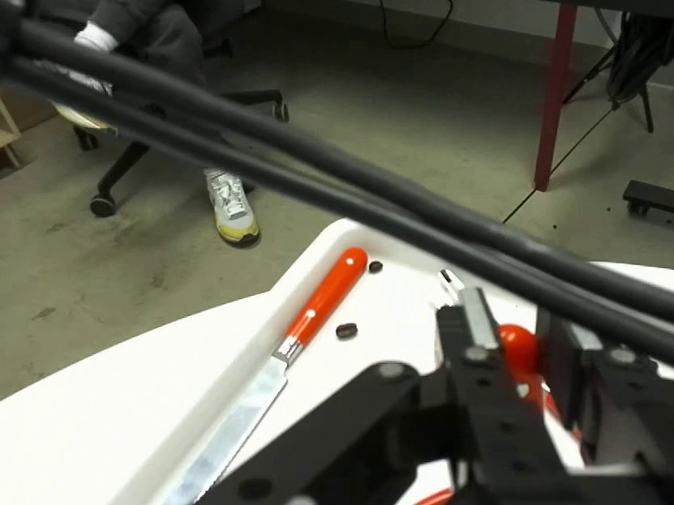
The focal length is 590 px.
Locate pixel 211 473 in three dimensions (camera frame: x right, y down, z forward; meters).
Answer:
(-0.063, 0.112, 0.308)

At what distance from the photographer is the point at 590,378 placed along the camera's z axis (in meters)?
0.124

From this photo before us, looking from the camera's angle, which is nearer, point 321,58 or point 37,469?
point 37,469

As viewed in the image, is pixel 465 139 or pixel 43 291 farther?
pixel 465 139

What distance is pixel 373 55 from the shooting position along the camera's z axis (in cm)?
251.4

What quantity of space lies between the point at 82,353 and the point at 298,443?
1451 mm

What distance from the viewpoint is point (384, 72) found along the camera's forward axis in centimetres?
238.3

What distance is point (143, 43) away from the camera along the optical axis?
1437 millimetres

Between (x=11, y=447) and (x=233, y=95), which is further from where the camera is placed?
(x=233, y=95)

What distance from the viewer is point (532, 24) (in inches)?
88.23

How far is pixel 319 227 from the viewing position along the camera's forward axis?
64.52 inches

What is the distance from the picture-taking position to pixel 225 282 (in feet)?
5.019

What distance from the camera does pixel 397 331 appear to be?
367mm

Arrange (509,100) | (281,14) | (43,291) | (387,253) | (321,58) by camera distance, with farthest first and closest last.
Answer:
1. (281,14)
2. (321,58)
3. (509,100)
4. (43,291)
5. (387,253)

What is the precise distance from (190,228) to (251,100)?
628 mm

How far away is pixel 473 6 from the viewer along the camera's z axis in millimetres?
2336

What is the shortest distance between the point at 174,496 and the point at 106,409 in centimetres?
8.3

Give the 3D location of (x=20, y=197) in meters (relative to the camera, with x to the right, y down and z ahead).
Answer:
(-0.980, -0.171, 1.980)

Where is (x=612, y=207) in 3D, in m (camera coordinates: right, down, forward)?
(0.763, -0.127, 1.579)

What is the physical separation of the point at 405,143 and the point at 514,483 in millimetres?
1930

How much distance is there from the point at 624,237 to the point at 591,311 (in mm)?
1562

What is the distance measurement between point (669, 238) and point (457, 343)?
1.557 metres

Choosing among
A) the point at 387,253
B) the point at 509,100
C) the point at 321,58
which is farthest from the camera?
the point at 321,58
